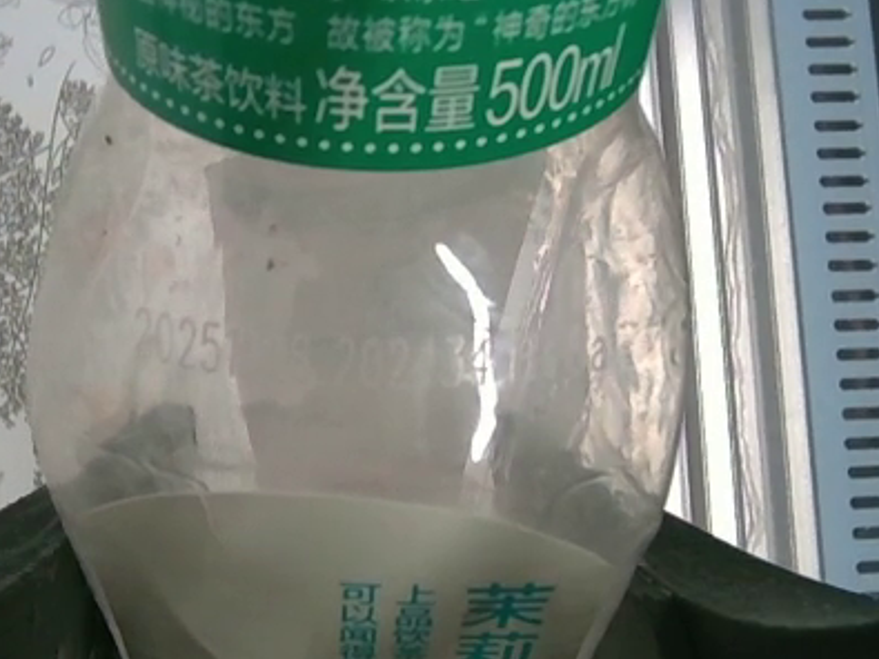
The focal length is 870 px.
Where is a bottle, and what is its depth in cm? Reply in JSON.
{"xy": [357, 343], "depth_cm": 6.1}
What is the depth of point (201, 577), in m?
0.072
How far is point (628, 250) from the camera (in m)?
0.067
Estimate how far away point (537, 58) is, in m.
0.052
